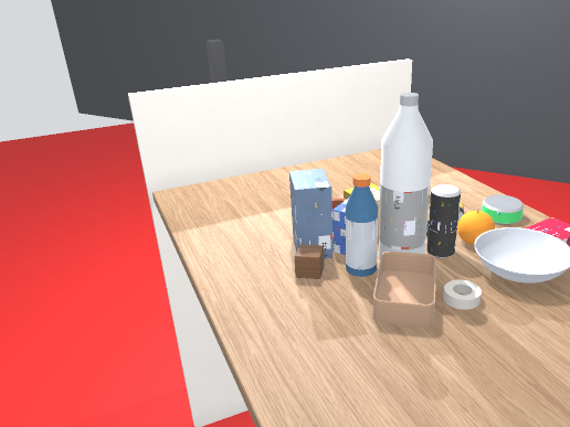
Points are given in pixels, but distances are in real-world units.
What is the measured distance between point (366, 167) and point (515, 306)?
683 millimetres

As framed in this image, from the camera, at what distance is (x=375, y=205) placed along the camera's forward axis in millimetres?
905

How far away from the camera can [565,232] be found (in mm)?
995

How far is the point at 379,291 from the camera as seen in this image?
0.899m

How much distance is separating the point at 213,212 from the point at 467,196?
59.9 cm

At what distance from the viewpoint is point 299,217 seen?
974 mm

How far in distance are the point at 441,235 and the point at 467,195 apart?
319mm

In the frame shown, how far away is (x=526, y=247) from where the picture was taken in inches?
38.35

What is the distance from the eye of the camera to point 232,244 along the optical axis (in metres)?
1.093

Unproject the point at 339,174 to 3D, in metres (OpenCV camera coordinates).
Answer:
(0.147, -0.103, 1.405)

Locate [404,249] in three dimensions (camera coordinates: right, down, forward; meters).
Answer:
(0.219, 0.066, 0.949)

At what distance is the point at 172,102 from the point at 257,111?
0.715ft

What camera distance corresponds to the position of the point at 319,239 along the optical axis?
39.28 inches

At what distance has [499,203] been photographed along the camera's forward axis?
1110 mm

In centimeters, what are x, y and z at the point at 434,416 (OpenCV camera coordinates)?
(18.9, 25.7, 64.9)

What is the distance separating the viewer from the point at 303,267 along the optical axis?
948 millimetres

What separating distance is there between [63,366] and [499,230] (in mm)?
1744

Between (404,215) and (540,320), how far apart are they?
0.277 metres
